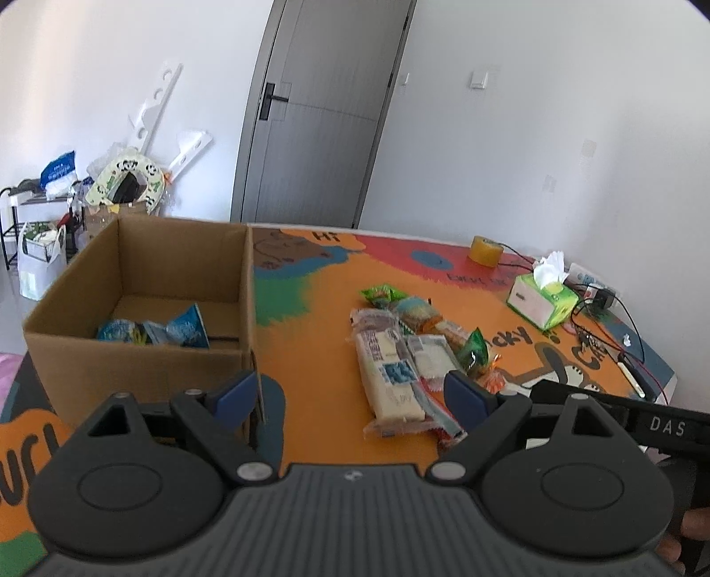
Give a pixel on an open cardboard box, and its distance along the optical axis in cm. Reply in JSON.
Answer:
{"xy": [132, 350], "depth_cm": 14.6}

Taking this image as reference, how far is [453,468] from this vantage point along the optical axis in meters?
0.061

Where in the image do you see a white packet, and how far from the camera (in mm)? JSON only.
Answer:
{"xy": [432, 355], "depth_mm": 336}

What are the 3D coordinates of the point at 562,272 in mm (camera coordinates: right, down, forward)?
(408, -47, 549)

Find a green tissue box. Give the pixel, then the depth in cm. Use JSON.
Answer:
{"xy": [543, 302], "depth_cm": 49.6}

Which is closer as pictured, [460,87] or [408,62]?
[460,87]

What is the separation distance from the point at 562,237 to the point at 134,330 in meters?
1.124

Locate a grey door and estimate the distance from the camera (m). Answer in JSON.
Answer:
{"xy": [320, 116], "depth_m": 1.781}

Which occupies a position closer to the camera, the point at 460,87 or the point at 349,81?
the point at 460,87

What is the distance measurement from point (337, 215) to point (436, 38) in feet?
4.371

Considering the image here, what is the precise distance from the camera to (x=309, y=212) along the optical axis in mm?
2117

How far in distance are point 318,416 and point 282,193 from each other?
1.908 metres

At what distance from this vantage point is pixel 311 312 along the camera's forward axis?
40.5cm

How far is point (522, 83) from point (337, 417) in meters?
1.339

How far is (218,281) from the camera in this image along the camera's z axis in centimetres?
34.7

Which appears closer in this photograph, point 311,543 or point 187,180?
point 311,543

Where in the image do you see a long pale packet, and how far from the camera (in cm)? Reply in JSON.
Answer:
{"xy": [391, 377], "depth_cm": 28.5}

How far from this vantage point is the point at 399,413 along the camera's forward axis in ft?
0.827

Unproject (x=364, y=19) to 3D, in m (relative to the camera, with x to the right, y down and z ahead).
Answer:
(0.068, -1.701, 1.498)

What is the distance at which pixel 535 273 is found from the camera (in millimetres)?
515

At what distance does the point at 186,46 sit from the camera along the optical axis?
1.243 meters

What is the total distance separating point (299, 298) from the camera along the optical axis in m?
0.424
